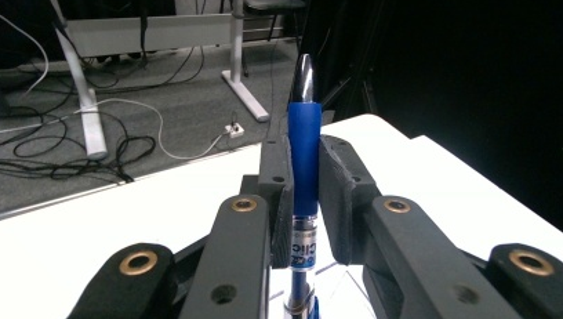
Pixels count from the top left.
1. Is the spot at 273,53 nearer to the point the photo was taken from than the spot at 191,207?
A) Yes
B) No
B)
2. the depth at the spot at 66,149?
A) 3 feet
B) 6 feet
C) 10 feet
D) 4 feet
D)
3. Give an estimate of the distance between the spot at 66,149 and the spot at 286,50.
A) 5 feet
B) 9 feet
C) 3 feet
A)
